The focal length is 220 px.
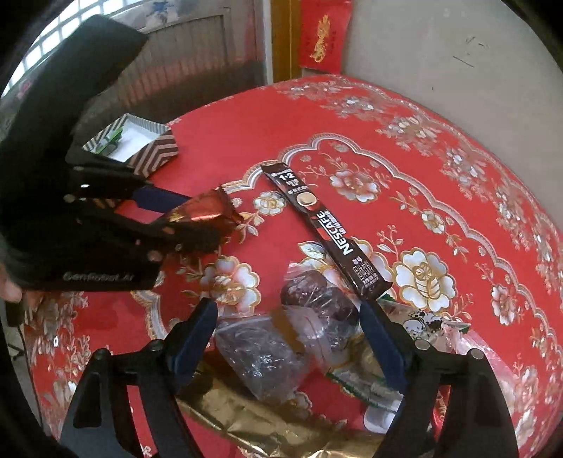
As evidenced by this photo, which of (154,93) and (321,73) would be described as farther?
(321,73)

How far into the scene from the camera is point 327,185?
19.5 centimetres

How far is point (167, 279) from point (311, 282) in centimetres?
11.1

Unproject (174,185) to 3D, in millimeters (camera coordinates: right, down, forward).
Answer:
(-119, -60, 202)

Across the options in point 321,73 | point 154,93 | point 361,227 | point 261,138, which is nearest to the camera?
point 361,227

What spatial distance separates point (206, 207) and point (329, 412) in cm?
16.2

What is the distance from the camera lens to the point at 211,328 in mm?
100

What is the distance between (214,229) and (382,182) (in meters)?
0.17

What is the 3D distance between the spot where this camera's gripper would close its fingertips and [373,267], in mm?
64

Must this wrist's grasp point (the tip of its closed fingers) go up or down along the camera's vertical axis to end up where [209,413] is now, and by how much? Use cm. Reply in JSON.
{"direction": "down", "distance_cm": 4.9}

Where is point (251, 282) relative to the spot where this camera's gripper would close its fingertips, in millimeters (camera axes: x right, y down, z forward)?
(-26, -9, 17)

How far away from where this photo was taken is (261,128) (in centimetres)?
25.5

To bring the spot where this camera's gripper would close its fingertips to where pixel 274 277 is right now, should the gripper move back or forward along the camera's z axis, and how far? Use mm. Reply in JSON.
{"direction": "forward", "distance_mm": 19}

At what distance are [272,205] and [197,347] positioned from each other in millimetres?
129

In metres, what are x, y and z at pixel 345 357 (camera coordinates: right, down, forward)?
(0.035, 0.070, 0.116)

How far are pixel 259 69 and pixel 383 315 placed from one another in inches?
28.44

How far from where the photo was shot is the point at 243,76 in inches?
19.72

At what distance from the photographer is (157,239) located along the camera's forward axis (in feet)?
0.31

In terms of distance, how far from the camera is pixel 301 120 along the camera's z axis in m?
0.27

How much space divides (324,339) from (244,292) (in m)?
0.07

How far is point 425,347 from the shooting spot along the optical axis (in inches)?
2.62

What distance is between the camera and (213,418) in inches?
3.04

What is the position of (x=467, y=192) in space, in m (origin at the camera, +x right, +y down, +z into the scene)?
(0.231, -0.065, 0.200)

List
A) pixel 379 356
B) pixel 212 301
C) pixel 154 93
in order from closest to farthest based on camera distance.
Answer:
1. pixel 379 356
2. pixel 212 301
3. pixel 154 93

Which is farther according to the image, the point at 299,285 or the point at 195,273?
the point at 195,273

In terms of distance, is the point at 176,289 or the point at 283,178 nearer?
the point at 176,289

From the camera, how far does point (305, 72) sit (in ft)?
1.75
